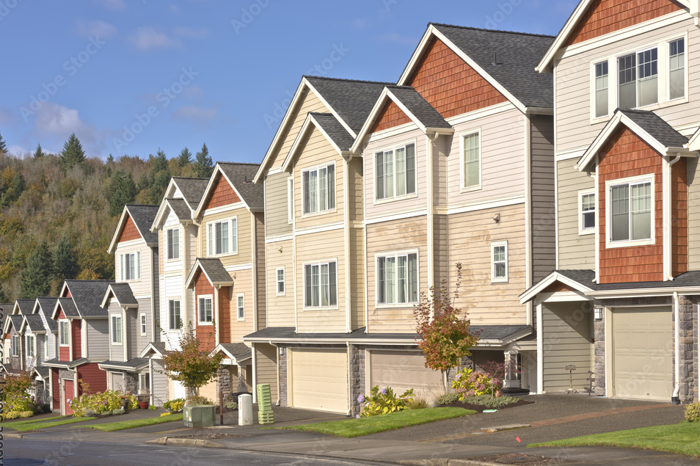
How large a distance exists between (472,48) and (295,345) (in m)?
14.5

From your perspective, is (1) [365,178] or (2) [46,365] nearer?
(1) [365,178]

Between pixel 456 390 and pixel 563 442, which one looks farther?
pixel 456 390

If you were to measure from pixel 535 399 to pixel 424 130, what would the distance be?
947cm

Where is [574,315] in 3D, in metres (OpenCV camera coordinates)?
(6.58, 2.40, 25.82)

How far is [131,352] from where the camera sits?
54.5 metres

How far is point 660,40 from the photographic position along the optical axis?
22574 millimetres

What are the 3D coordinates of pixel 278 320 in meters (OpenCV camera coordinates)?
(-3.20, 3.90, 39.47)

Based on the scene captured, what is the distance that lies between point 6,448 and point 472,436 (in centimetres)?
1468

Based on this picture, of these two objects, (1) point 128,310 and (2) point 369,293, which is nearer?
(2) point 369,293

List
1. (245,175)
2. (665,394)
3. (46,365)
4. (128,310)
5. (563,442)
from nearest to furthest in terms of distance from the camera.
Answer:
(563,442), (665,394), (245,175), (128,310), (46,365)

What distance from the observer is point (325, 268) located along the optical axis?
1374 inches

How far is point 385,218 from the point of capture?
31.3m

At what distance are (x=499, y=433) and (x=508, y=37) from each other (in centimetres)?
1602

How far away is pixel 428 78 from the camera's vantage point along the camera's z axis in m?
30.8

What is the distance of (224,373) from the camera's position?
42.8m

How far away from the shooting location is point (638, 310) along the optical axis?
22.6 metres

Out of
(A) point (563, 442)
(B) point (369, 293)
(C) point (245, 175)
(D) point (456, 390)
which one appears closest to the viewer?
(A) point (563, 442)

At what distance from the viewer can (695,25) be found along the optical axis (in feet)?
70.8

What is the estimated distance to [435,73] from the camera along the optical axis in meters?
30.4

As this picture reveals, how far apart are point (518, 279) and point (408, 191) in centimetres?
554

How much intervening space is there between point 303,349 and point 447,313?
11501 millimetres

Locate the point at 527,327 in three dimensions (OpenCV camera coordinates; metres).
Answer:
(5.18, 2.76, 25.73)
